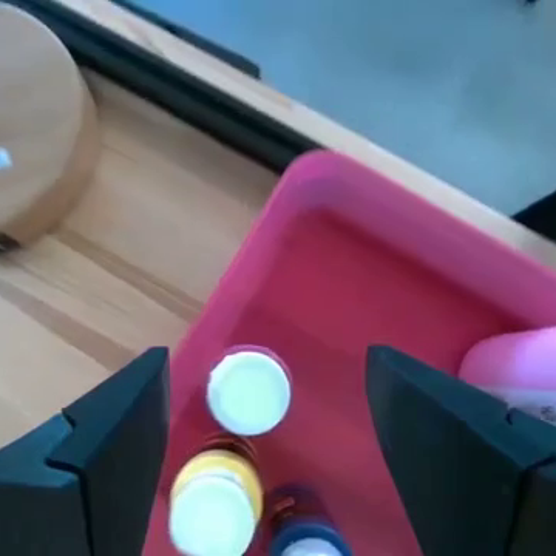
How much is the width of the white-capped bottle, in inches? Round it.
1

